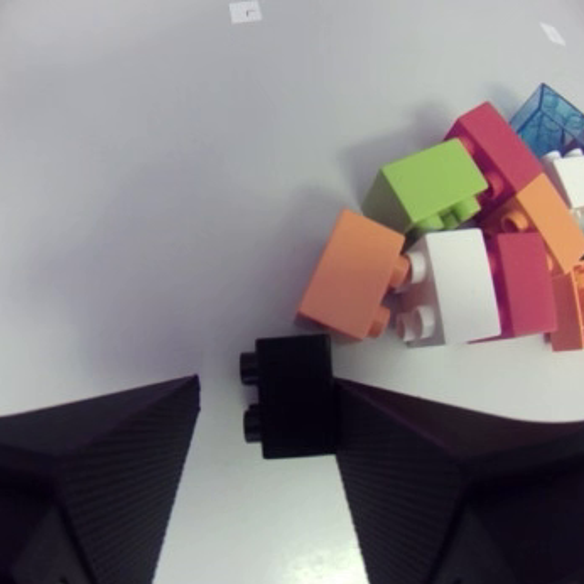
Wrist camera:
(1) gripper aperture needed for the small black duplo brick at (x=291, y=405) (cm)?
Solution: about 2.0 centimetres
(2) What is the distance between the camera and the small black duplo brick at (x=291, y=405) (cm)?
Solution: about 9.3 centimetres
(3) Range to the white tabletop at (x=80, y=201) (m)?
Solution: about 0.140 metres
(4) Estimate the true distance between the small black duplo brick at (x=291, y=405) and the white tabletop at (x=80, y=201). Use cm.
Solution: about 11.4 centimetres
